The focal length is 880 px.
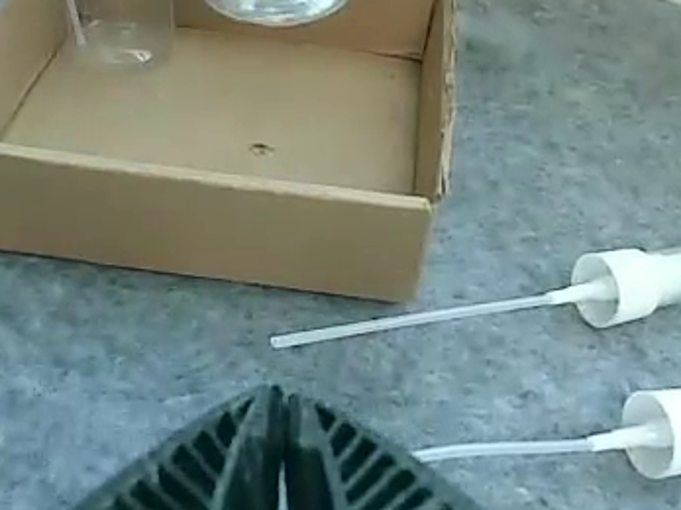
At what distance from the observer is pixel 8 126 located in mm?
314

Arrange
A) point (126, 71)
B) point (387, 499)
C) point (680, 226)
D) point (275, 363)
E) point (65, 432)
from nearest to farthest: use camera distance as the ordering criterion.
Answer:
1. point (387, 499)
2. point (65, 432)
3. point (275, 363)
4. point (680, 226)
5. point (126, 71)

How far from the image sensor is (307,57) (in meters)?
0.365

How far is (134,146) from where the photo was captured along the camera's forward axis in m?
0.313

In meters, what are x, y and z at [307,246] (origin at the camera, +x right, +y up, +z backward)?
(-0.010, 0.003, -0.255)

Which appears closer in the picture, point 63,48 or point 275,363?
point 275,363

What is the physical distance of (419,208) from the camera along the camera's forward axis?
0.241 m

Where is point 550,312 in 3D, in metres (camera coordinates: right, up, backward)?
(0.066, -0.018, -0.277)

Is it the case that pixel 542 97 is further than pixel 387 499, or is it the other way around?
pixel 542 97

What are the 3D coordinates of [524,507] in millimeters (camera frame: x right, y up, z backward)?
(47, -64, -226)

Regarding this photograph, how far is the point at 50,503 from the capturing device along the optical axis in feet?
0.703

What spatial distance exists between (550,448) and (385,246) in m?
0.071

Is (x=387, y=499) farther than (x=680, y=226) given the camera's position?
No

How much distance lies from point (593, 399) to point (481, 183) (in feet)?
0.318

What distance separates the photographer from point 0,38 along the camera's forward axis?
30.1cm

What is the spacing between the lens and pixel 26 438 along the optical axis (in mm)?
226

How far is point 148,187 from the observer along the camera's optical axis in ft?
0.802

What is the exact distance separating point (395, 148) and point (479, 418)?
0.391 feet

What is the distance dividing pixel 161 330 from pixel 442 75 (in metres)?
0.129

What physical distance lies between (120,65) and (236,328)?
143 millimetres

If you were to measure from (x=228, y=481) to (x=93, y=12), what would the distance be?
291 mm

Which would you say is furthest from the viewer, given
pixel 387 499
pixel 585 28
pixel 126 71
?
pixel 585 28

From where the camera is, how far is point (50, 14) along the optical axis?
0.338 metres
